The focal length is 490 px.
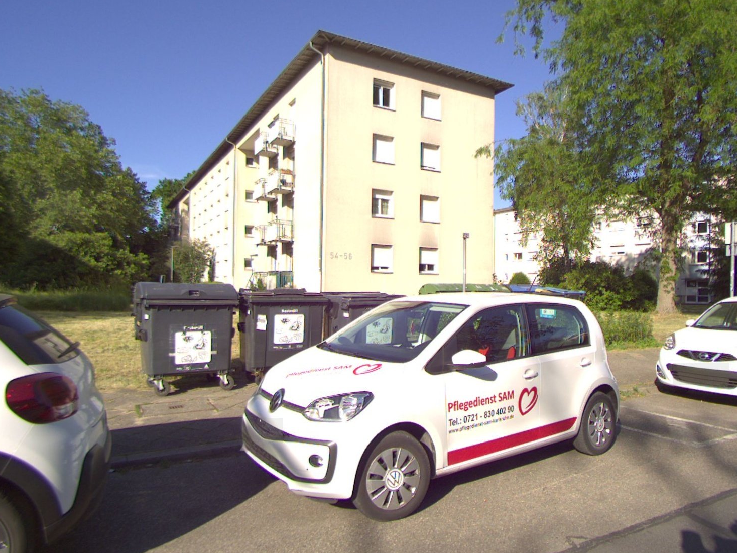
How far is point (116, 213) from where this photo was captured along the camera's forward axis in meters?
62.6

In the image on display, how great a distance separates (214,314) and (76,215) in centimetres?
6008

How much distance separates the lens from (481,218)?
29.1 m

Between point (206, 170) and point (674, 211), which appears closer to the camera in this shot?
point (674, 211)

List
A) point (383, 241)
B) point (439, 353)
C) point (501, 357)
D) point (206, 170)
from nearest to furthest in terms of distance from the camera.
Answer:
1. point (439, 353)
2. point (501, 357)
3. point (383, 241)
4. point (206, 170)

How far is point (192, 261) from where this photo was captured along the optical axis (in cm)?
4638

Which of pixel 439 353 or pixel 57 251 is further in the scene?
pixel 57 251

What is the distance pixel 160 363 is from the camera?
6.39 meters

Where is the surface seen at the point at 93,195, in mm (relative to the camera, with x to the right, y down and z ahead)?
(-31695, -8992, 58150)

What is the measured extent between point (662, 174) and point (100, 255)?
31621 millimetres

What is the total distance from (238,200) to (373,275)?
19.5m

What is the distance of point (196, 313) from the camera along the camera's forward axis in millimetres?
6716

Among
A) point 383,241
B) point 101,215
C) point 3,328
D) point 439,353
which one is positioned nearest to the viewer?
point 3,328

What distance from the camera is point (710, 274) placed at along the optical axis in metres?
43.7

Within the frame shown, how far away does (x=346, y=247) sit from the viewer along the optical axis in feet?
81.6

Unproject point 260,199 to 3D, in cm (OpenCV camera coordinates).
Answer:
(-735, -504, 3392)

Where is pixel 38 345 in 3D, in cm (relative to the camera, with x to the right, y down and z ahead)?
(-178, 36, 271)

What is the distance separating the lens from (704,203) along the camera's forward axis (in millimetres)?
19501

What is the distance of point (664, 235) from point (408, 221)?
12.1 metres

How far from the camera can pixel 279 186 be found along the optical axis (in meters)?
28.5

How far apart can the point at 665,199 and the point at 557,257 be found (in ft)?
60.5

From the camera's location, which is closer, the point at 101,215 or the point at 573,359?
the point at 573,359

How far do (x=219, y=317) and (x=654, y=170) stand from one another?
17.2 m
